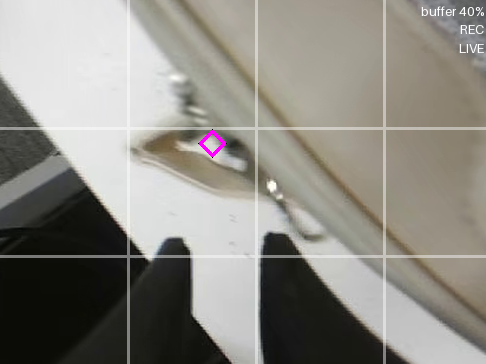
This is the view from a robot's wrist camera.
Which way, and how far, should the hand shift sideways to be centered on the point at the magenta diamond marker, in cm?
About 0.3 centimetres left, I think.
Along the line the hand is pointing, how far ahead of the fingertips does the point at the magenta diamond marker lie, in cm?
Approximately 12.7 centimetres.
